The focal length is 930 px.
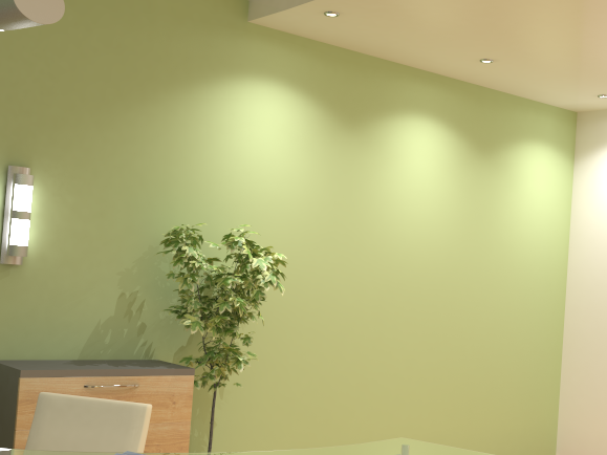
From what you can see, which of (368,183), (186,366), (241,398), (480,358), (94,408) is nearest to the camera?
(94,408)

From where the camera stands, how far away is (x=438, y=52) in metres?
7.06

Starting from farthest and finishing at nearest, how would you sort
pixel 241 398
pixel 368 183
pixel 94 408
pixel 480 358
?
pixel 480 358 → pixel 368 183 → pixel 241 398 → pixel 94 408

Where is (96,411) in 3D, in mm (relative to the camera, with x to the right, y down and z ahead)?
(-828, 738, 3723)

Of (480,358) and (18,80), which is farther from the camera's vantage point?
(480,358)

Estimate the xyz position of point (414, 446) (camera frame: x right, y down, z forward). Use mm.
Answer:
(324, 637, 2702)

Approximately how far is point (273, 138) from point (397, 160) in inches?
49.5

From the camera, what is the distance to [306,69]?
22.7 ft

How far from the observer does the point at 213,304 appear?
621cm

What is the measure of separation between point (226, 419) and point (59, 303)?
4.98ft

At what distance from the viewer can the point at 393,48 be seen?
703cm

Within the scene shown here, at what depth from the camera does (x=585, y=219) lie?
28.9ft

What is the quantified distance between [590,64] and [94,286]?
404 centimetres

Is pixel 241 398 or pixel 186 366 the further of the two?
pixel 241 398

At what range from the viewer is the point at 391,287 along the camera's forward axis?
24.5ft

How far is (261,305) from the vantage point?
6.07 meters

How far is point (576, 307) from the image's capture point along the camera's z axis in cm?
881

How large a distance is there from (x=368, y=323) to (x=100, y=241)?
2393mm

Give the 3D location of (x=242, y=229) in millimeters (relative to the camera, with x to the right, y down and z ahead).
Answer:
(-394, 11, 6026)

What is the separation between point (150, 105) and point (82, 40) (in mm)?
601

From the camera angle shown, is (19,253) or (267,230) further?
(267,230)

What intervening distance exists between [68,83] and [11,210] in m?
0.89

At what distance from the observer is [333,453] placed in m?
2.50
